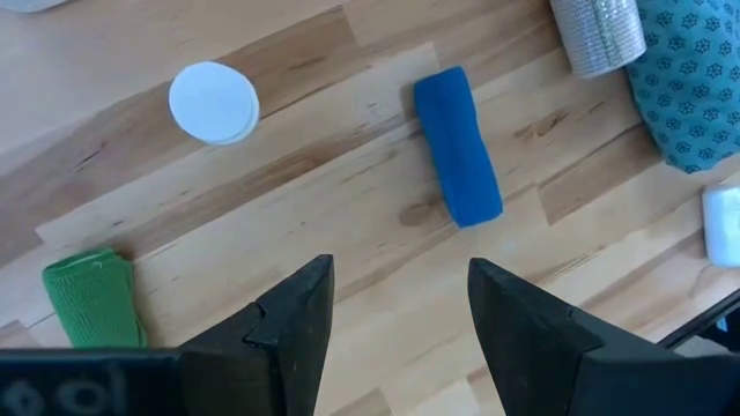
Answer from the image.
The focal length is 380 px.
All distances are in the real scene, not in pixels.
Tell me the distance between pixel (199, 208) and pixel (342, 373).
17 centimeters
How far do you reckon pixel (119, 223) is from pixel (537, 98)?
31 centimeters
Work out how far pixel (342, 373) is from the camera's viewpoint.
30 centimeters
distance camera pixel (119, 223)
23 centimeters
